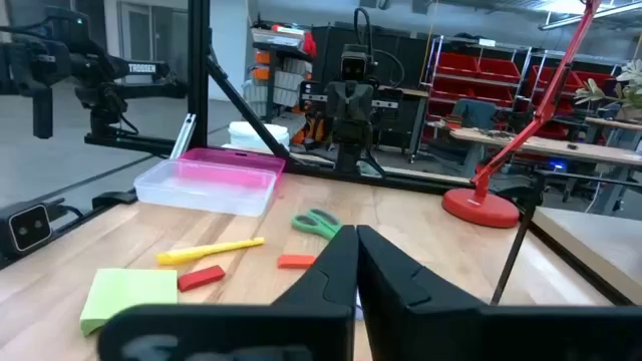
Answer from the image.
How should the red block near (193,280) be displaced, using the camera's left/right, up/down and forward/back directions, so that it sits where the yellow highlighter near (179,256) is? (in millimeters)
Left: 31 mm / up: 18 mm / forward: 35 mm
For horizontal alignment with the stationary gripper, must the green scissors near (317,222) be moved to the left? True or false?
False
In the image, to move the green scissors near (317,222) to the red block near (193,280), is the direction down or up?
Down
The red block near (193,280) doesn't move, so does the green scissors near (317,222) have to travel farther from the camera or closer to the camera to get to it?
Closer
